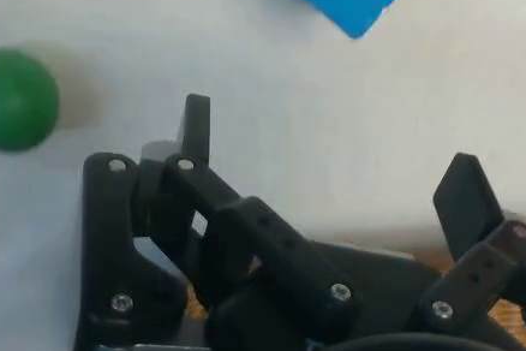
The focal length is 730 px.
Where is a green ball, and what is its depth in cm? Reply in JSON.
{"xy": [10, 93], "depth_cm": 30.3}
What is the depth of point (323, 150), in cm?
37.4
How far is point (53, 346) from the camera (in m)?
0.439
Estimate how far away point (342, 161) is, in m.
0.379
